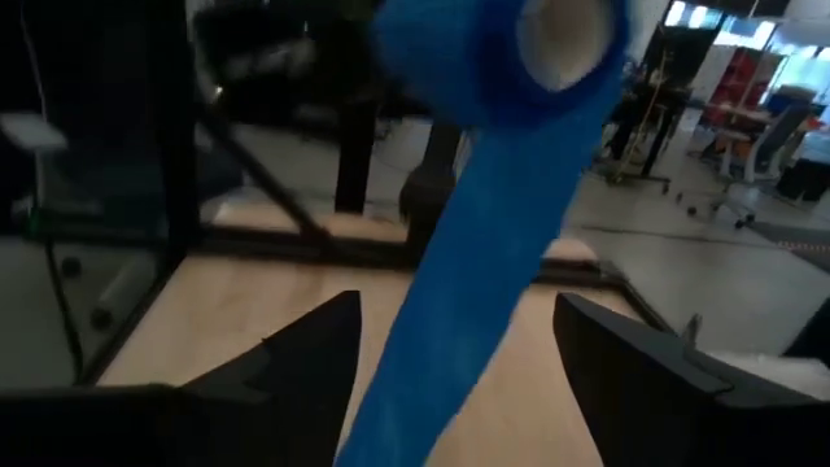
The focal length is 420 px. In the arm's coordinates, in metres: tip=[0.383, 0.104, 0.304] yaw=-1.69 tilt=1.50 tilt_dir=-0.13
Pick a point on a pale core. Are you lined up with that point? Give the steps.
Pale core: pixel (568, 26)
Spot straight below the gripper: (459, 306)
Error right in the image ≈ 0.013 m
Error up in the image ≈ 0.010 m
Image right, in the arm's axes = (cos(yaw), sin(yaw)) = (cos(-1.69), sin(-1.69)) = (-0.119, -0.993)
Image up, in the arm's axes = (-sin(yaw), cos(yaw)) = (0.993, -0.119)
Move = error right × image right + error up × image up = 0.013 × (-0.119, -0.993) + 0.010 × (0.993, -0.119) = (0.008, -0.014) m
Target = tip + move = (0.383, 0.104) + (0.008, -0.014) = (0.391, 0.090) m
Length of the move = √(0.008² + (-0.014)²) = 0.016 m
Lined up (within 0.02 m)? 0.016 < 0.02, so yes
